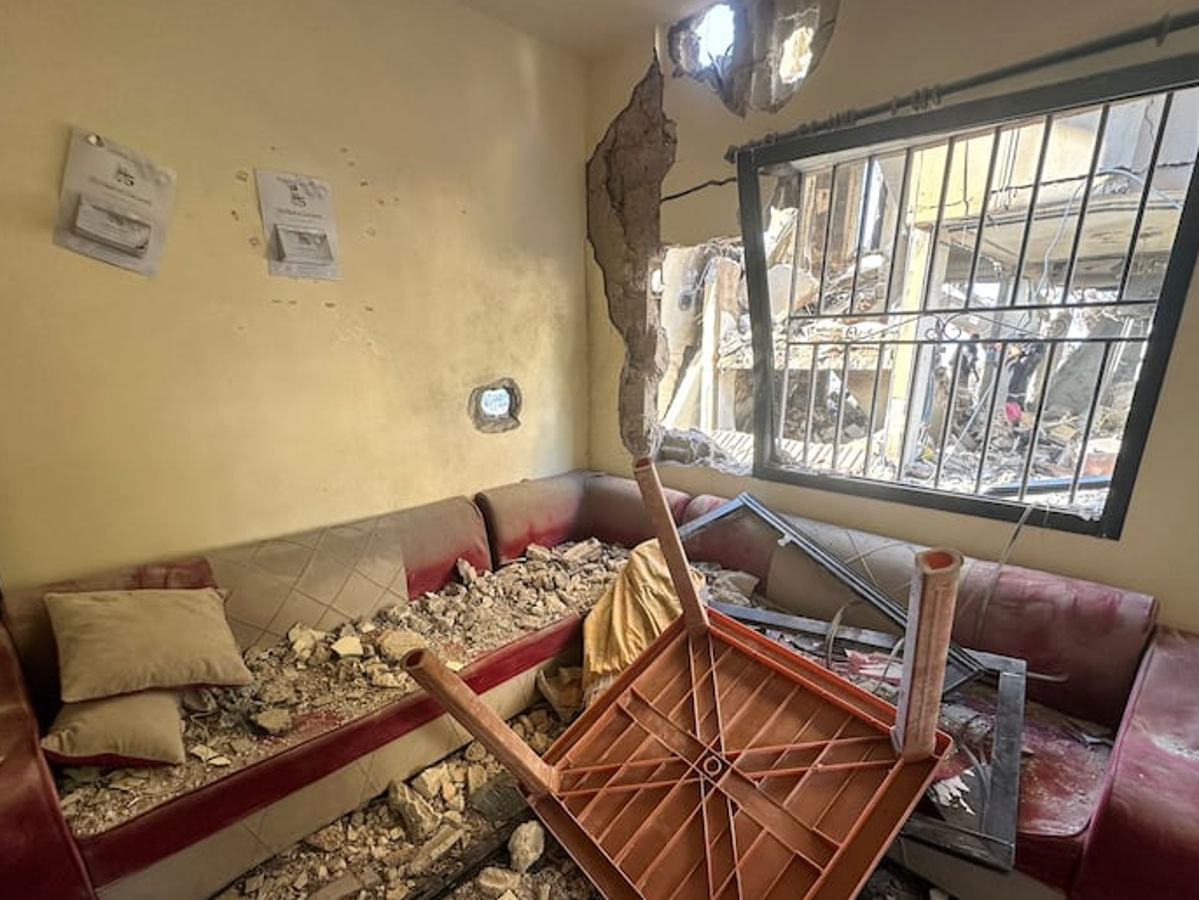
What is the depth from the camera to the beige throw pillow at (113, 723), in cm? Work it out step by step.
Edges: (41, 741), (183, 740)
True span across the view ≈ 35.5 cm
Span in pixels = √((183 - 41)² + (741 - 740)²) = 142 px
Focal length ≈ 560 px
Distance = focal length × true span / span in pixels = 560 × 35.5 / 142 = 140.0 cm
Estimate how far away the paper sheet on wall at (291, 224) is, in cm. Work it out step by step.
Edges: (290, 173), (305, 277)
True span across the view ≈ 37.8 cm
Span in pixels = √((305 - 290)² + (277 - 173)²) = 105 px
Distance = focal length × true span / span in pixels = 560 × 37.8 / 105 = 201.6 cm
